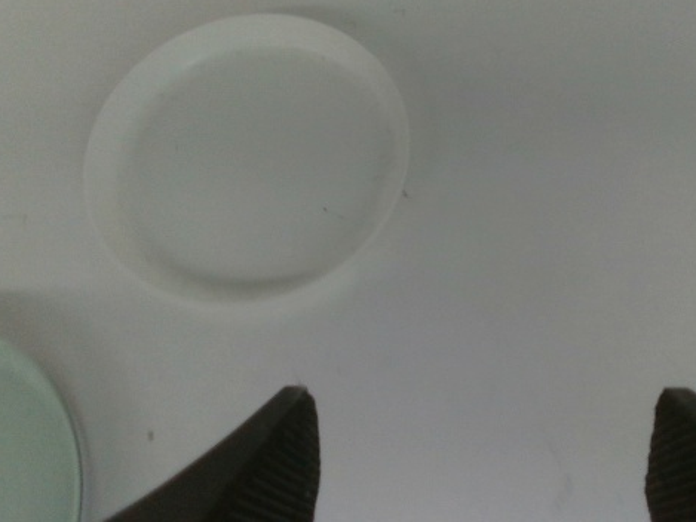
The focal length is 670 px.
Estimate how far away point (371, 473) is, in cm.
34.5
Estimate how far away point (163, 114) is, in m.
0.420
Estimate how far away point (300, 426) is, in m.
0.107
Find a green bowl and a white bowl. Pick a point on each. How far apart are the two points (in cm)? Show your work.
Green bowl: pixel (18, 433), depth ≈ 36.3 cm
White bowl: pixel (248, 154), depth ≈ 40.7 cm
Gap in the image plane ≈ 19.2 cm
Depth gap = 40.7 − 36.3 = 4.4 cm
Distance = √(gap in the image plane² + depth gap²) = √(19.2² + 4.4²) = 19.7 cm
